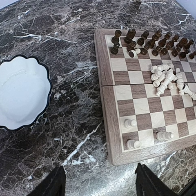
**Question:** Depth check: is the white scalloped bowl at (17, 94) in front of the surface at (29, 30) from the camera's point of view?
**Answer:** yes

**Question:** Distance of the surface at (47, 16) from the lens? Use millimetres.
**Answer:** About 321 mm.

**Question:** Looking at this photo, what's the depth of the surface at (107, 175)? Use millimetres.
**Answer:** Roughly 233 mm from the viewpoint.

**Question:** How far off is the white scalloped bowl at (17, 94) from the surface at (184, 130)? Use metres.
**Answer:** About 0.348 m apart.

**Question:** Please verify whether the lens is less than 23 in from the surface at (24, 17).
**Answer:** yes

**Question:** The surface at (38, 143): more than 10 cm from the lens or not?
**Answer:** yes

